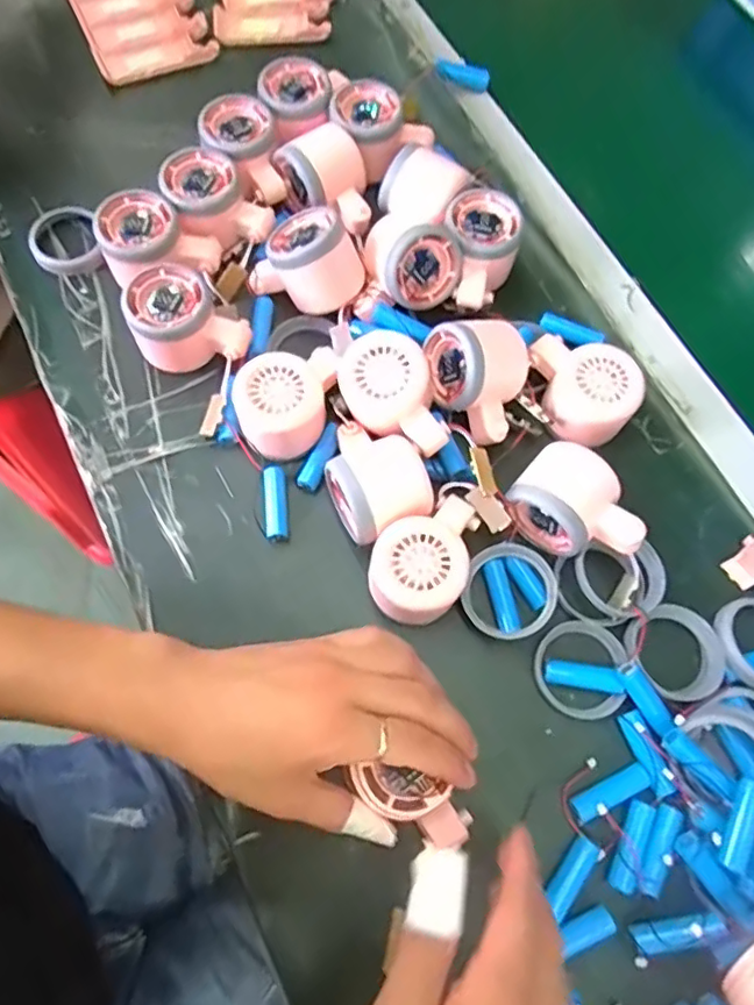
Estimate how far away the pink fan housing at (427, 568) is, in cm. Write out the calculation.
Edges: (455, 495), (398, 623)
Real span: about 8.8 cm
Apparent span = sqrt((455 - 398)^2 + (623 - 495)^2) = 140 px
Focal length: about 650 px
Distance from the camera = focal length * real span / apparent span = 650 * 8.8 / 140 = 40.9 cm
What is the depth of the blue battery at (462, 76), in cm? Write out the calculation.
Edges: (434, 66), (490, 83)
Real span: about 5.1 cm
Apparent span = sqrt((490 - 434)^2 + (83 - 66)^2) = 59 px
Distance from the camera = focal length * real span / apparent span = 650 * 5.1 / 59 = 56.2 cm
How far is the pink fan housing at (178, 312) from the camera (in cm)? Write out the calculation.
Edges: (126, 323), (249, 323)
Real span: about 8.6 cm
Apparent span = 249 - 126 = 123 px
Distance from the camera = focal length * real span / apparent span = 650 * 8.6 / 123 = 45.4 cm
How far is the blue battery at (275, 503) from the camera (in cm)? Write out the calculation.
Edges: (274, 464), (277, 542)
Real span: about 5.3 cm
Apparent span = sqrt((277 - 274)^2 + (542 - 464)^2) = 78 px
Distance from the camera = focal length * real span / apparent span = 650 * 5.3 / 78 = 44.2 cm
